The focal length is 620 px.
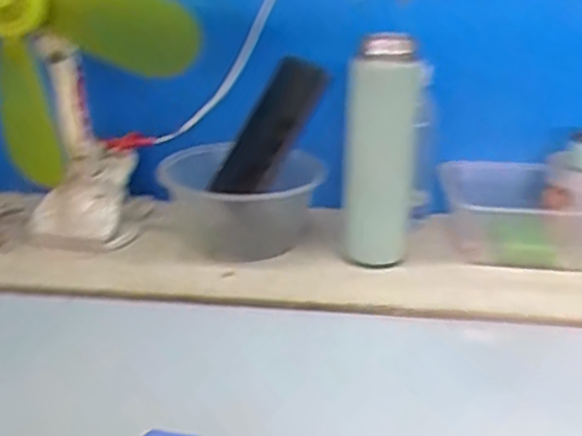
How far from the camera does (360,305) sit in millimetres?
563

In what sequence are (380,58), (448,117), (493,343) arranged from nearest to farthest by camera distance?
1. (380,58)
2. (493,343)
3. (448,117)

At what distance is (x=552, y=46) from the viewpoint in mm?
654

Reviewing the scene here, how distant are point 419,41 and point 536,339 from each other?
1.043 feet

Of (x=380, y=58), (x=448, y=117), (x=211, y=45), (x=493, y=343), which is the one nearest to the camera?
(x=380, y=58)

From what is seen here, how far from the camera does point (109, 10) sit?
0.626 m

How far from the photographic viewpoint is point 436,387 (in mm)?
609

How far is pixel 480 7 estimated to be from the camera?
63.0 centimetres

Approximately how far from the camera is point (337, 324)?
0.563m

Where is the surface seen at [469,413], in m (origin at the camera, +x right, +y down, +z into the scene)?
(0.177, 0.194, 0.618)

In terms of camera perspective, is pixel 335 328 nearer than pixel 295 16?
Yes

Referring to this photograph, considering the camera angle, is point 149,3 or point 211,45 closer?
point 149,3

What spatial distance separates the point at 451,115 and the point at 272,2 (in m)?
0.234

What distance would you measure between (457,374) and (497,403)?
0.186 ft

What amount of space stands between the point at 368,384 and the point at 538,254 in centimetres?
21.0

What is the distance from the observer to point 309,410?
0.595 meters

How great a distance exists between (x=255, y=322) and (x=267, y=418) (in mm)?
109

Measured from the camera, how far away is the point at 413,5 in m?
0.619

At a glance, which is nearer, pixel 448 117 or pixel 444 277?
pixel 444 277

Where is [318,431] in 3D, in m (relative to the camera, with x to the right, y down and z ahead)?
(0.027, 0.208, 0.606)

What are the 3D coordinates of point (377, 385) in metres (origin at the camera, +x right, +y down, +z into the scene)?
(0.082, 0.159, 0.592)

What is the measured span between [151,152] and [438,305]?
1.051ft

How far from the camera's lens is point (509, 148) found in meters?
0.702
